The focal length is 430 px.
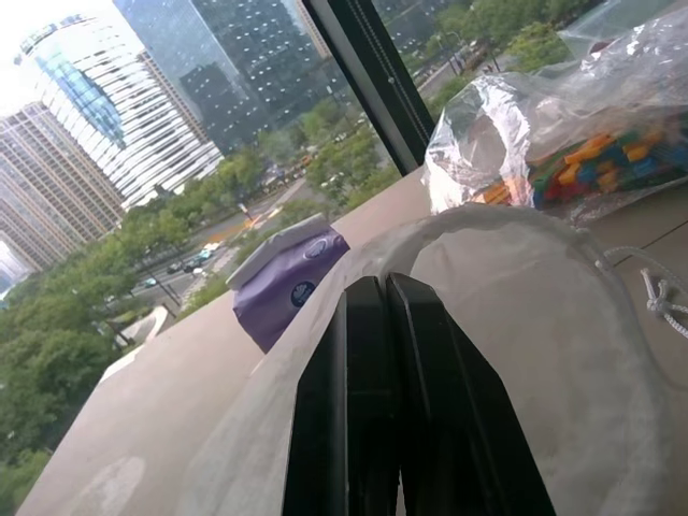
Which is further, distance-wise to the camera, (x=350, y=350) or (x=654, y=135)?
(x=654, y=135)

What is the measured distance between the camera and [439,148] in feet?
1.224

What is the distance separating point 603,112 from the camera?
0.277 m

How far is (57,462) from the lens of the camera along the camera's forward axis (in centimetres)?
47.0

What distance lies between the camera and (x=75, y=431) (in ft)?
1.691

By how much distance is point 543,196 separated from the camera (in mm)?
285

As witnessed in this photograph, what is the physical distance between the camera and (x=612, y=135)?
0.264 m

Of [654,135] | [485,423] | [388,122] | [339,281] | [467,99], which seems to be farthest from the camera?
[388,122]

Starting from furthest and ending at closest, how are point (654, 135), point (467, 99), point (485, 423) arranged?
point (467, 99), point (654, 135), point (485, 423)

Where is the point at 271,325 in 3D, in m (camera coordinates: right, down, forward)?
(-0.058, 0.051, 0.332)

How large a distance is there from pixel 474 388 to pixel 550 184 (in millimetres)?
259

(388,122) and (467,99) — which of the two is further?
(388,122)

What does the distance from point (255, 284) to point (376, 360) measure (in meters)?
0.286

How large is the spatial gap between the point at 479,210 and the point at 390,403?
79mm

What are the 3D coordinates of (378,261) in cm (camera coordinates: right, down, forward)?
(0.9, 0.0, 11.0)

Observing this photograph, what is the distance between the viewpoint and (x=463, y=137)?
354 mm

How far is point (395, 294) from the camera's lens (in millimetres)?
84

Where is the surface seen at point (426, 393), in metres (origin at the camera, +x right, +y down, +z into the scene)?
(0.012, 0.020, 0.063)

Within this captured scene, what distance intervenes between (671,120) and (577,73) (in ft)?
0.351

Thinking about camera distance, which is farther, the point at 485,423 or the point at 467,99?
the point at 467,99

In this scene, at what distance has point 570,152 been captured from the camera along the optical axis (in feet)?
0.904
